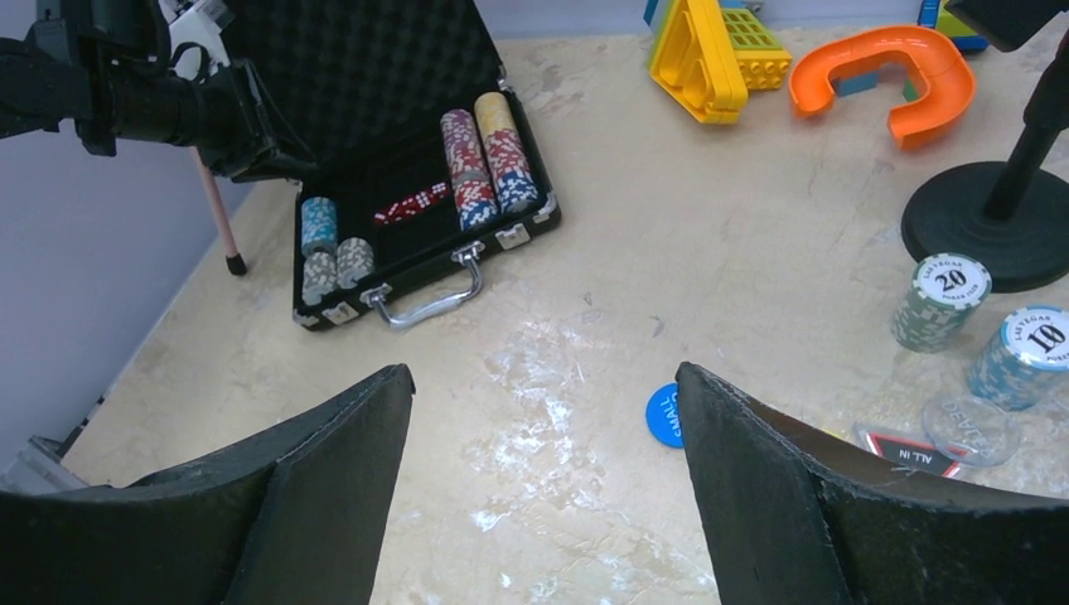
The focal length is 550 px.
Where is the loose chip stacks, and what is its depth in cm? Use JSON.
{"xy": [938, 304], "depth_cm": 32.8}
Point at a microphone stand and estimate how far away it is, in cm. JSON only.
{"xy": [996, 241], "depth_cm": 38.1}
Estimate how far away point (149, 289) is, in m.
0.741
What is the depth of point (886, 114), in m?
0.479
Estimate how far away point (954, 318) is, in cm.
33.3
